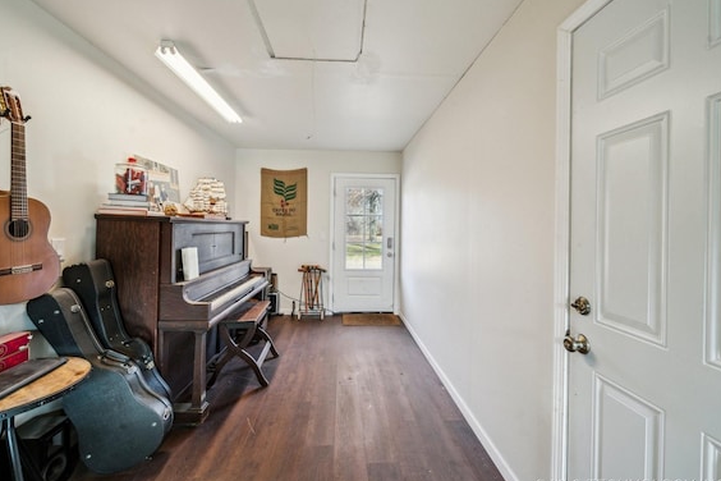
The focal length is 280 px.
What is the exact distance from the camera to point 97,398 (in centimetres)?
147

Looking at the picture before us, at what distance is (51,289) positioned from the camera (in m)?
1.52

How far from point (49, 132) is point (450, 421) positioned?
3048 millimetres

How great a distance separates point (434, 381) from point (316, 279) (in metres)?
2.26

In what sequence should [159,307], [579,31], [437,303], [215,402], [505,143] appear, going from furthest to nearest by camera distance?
[437,303] → [215,402] → [159,307] → [505,143] → [579,31]

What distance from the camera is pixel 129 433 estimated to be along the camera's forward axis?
1530 millimetres

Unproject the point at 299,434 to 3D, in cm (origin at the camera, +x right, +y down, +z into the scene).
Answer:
(-40, 126, 187)

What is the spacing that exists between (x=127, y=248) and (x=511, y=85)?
8.31 feet

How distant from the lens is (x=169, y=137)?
2508 mm

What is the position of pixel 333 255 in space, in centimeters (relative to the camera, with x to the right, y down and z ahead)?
(-42, 20, 423)

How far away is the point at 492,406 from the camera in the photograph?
1676 mm

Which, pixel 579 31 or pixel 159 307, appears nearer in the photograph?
pixel 579 31

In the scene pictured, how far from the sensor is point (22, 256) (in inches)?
50.8

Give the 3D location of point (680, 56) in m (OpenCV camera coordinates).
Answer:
(0.87, -0.50, 0.73)

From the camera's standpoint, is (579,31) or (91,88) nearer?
(579,31)

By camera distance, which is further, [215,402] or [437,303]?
[437,303]

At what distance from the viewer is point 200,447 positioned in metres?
1.77

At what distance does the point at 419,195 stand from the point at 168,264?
2.50 meters

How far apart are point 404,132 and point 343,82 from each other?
4.43ft

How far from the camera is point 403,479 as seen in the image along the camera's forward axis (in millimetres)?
1561

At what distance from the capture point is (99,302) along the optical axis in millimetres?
1663

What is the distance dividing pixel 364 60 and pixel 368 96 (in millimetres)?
535

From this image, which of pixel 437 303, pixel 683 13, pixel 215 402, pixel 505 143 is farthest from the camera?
pixel 437 303
